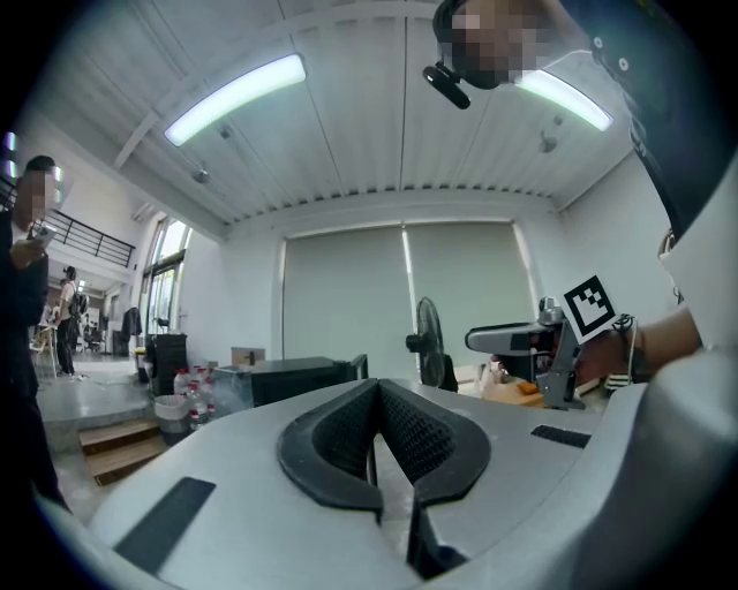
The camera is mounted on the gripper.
> Camera distance of the spot at pixel (313,158)?
1.49 metres
> Measure how far the spot at pixel (270,275) and the spot at pixel (451,204) are from each other.
2.58 metres
> Determine whether the spot at pixel (509,184) is located at a distance greater than 1 metre from the camera. (Y/N)
Y
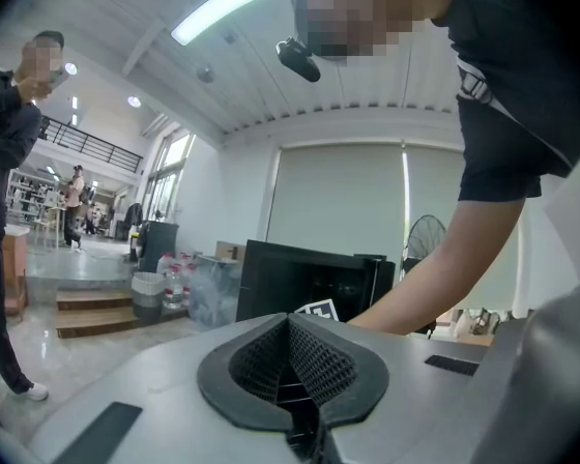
> Camera distance of the spot at pixel (293,202)?
2.10 metres
> Measure how far the spot at pixel (293,202) and the spot at pixel (233,134) are from each other.
1.70 metres
> Determine whether the spot at pixel (375,202) is located at a distance greater than 4 metres from the camera. (Y/N)
N
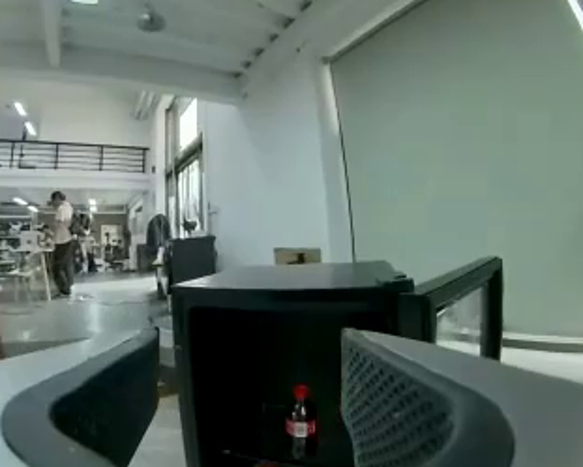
> Camera distance of the spot at pixel (261,96)?
2.62 metres
> Measure how far the spot at pixel (388,239) and the spot at pixel (182,60) are from each other.
2.50 metres
> Determine whether the spot at pixel (388,239) is located at a distance greater than 1 metre from the camera. (Y/N)
Y
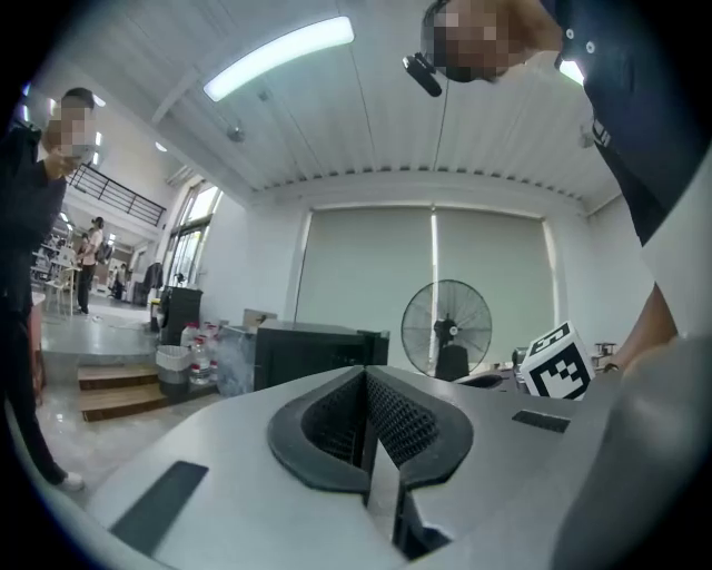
> Camera distance of the spot at pixel (364,207)?
2.20 metres
> Measure how far the spot at pixel (276,290) and the spot at pixel (510,262) are from each other.
3.01 metres
> Determine whether the spot at pixel (436,274) is located at a distance greater than 1 metre from the camera. (Y/N)
Y
